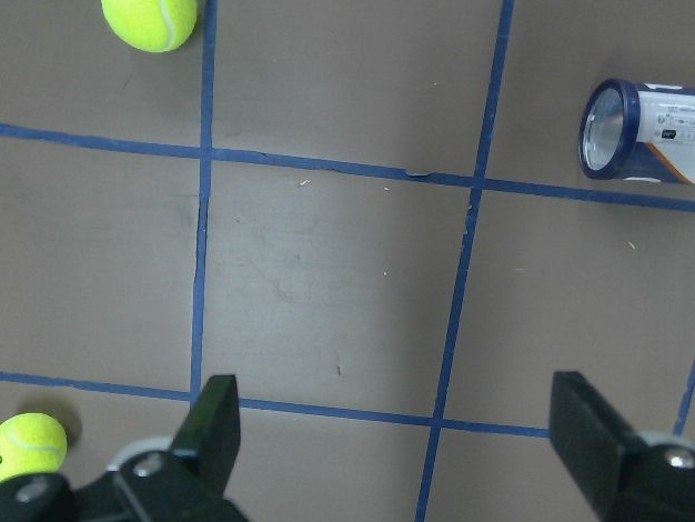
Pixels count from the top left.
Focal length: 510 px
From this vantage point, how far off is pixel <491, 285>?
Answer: 47.5 centimeters.
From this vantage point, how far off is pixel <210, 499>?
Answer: 8.7 centimeters.
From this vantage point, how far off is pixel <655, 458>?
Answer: 10.0 centimeters.
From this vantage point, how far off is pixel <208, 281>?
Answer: 48.0 centimeters.
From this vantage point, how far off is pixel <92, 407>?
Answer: 50.8 centimeters.
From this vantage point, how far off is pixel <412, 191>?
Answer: 45.9 centimeters.
